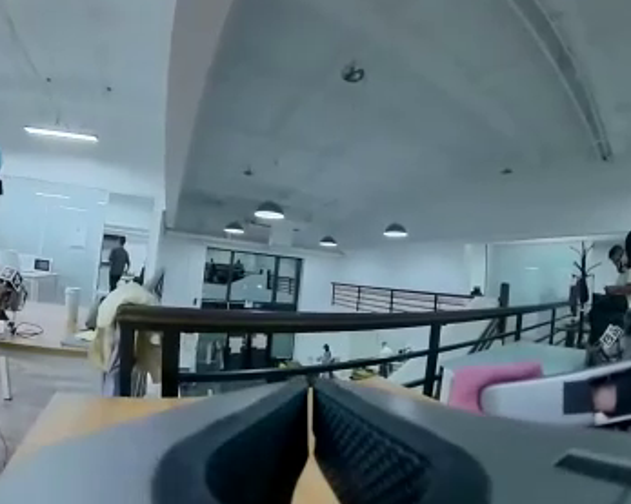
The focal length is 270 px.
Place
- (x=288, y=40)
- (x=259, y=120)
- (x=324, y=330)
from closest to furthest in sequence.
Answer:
(x=324, y=330)
(x=288, y=40)
(x=259, y=120)

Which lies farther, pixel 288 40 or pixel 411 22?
pixel 288 40

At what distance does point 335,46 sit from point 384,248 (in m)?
5.25

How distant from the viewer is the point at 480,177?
178.41 inches

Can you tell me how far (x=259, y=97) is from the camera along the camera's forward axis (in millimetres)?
3273

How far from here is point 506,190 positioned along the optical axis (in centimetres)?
444.2

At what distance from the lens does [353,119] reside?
3624mm

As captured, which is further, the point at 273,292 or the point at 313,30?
the point at 273,292

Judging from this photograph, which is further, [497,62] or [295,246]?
[295,246]

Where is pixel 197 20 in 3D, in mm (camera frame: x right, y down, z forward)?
(-498, -990, 896)

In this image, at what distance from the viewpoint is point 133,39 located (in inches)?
93.73

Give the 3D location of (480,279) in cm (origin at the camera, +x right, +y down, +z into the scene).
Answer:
(378.8, 63.8, 577.1)

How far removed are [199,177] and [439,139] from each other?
461.1cm

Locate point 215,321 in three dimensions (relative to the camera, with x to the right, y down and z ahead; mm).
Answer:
(-342, 240, 892)

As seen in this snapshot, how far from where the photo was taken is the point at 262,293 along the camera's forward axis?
22.156 ft

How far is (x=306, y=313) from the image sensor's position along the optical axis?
109.0cm

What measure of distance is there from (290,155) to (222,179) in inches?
68.28

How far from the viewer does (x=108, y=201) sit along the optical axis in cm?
423.7

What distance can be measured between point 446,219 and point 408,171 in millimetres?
1572

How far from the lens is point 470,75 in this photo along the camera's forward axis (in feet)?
8.31

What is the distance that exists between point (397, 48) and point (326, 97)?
1119 mm

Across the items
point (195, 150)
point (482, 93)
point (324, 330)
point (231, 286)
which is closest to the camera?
point (324, 330)

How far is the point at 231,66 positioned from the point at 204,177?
3003mm
